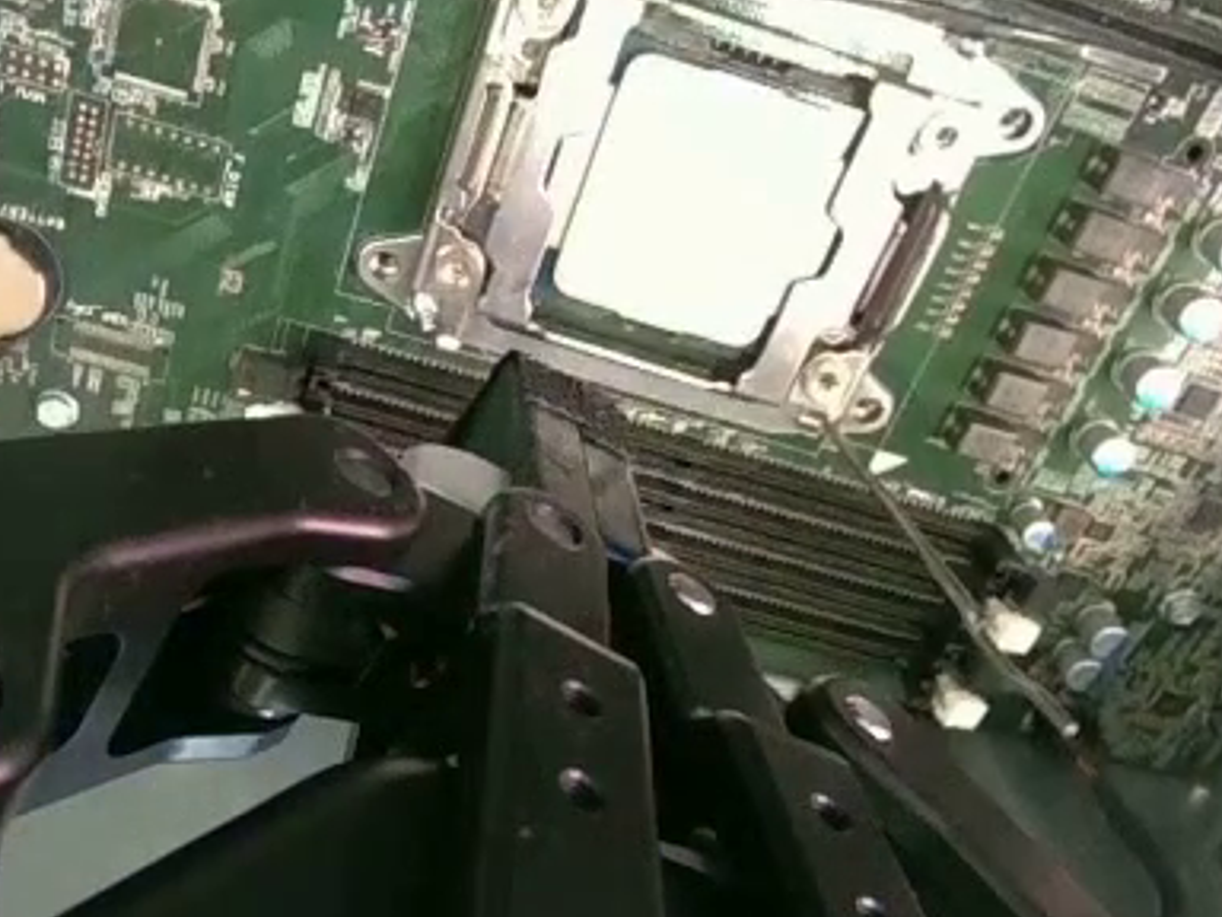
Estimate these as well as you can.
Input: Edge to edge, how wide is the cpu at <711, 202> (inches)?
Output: Roughly 1.8 inches
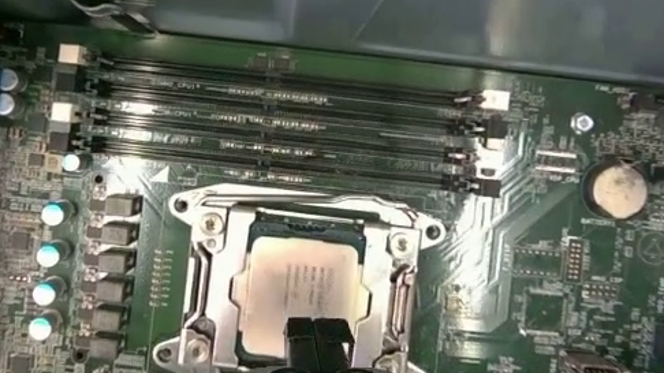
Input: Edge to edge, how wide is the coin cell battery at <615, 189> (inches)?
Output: Roughly 1.0 inches
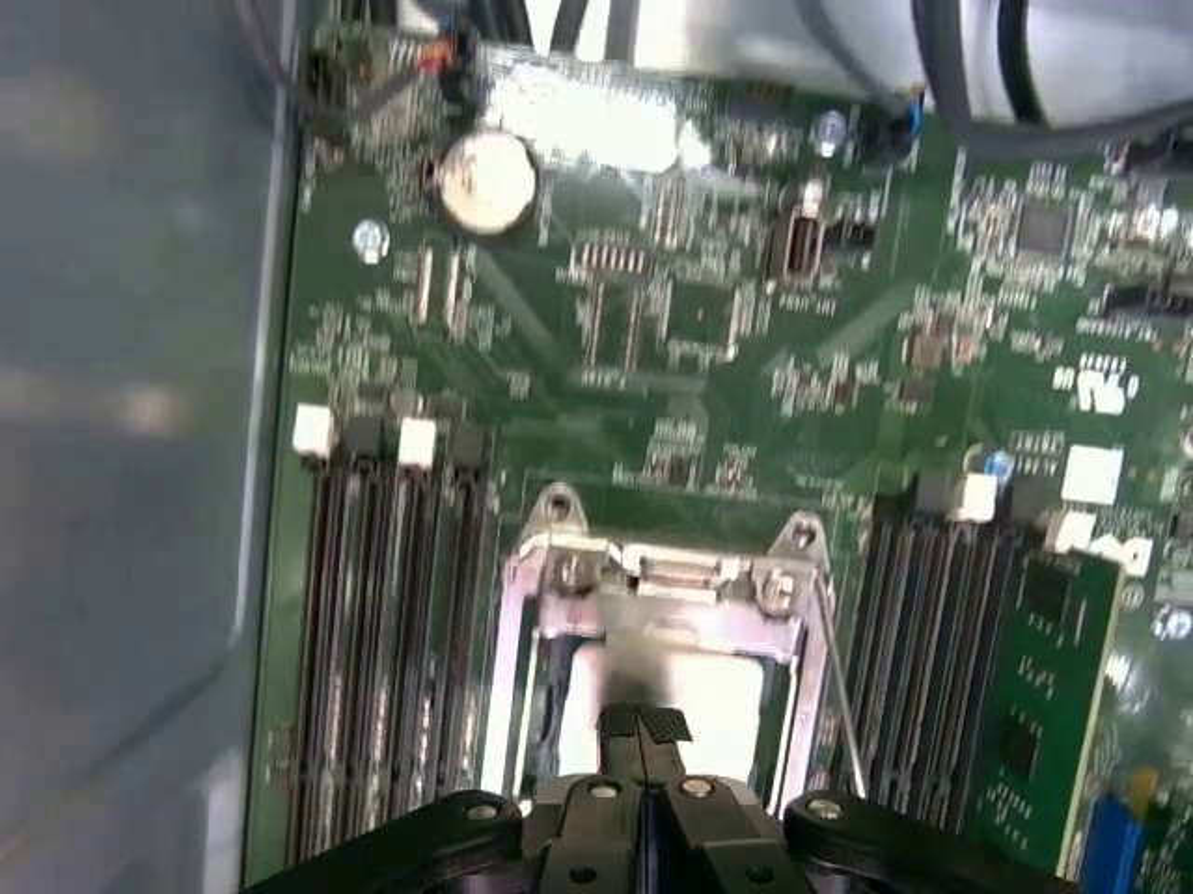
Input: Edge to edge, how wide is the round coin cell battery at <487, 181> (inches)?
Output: Roughly 0.9 inches
